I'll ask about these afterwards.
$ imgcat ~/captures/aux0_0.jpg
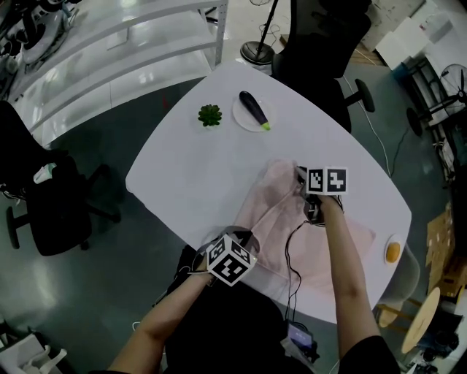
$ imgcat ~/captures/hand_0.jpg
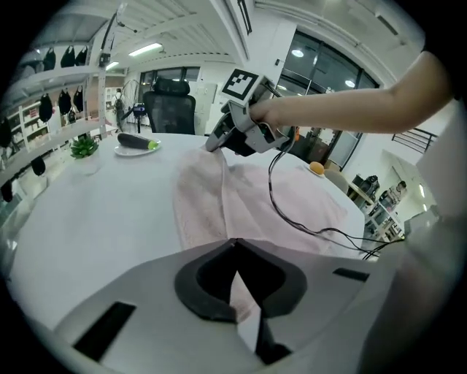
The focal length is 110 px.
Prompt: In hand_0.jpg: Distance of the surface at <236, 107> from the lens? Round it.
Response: 17 centimeters

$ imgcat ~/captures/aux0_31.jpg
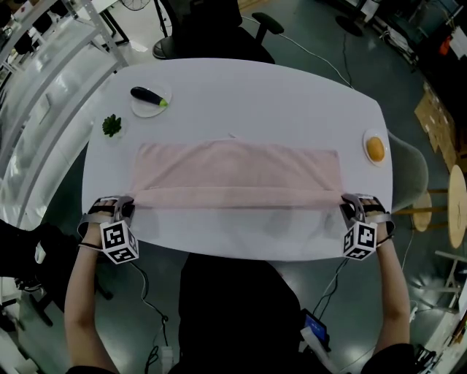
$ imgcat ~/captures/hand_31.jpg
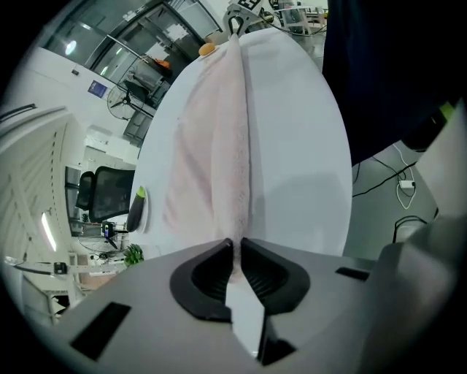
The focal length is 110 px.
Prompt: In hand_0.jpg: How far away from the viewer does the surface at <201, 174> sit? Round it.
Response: 25 centimeters

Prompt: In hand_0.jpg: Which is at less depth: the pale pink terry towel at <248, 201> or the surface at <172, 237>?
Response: The surface at <172, 237>

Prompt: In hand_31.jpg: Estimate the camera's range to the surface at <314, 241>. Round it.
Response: 10 centimeters

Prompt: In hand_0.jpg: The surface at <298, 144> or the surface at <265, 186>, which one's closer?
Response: The surface at <265, 186>

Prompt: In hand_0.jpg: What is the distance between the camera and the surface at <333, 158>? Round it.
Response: 282 centimeters

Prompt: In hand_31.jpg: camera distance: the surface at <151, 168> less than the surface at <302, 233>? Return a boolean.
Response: False

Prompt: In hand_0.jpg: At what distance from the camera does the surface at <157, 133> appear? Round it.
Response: 41 centimeters

